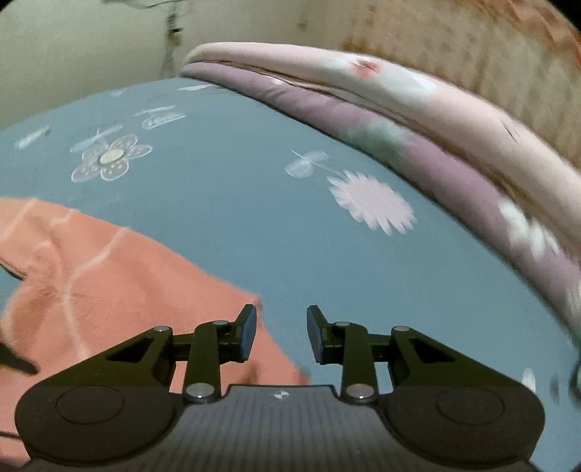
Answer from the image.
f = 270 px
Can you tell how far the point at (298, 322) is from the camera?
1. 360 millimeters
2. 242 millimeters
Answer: 2. 242 millimeters
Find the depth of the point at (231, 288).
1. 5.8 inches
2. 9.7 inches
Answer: 2. 9.7 inches
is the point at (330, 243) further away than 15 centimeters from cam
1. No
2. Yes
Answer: 2. Yes
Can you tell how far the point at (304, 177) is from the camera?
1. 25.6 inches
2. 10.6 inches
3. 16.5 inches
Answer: 3. 16.5 inches
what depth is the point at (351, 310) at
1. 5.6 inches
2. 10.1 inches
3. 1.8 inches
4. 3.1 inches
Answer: 2. 10.1 inches
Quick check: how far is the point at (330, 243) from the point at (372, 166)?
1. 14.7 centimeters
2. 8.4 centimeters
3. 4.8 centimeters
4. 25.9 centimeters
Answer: 4. 25.9 centimeters
